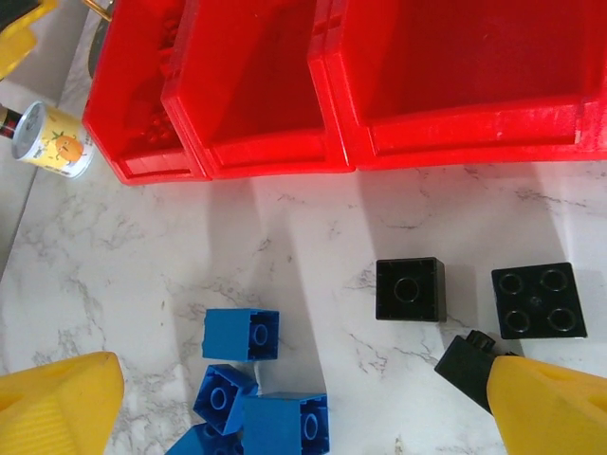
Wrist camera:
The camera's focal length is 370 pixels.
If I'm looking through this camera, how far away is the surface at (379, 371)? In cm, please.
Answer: The depth is 21.0cm.
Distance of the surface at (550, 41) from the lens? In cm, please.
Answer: It's about 20.0cm away.
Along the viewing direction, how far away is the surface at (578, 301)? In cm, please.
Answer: Depth: 15.3cm.
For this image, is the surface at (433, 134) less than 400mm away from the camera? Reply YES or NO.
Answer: YES
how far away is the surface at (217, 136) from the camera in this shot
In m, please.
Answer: 0.272m.
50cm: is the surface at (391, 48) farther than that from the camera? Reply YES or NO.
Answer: NO
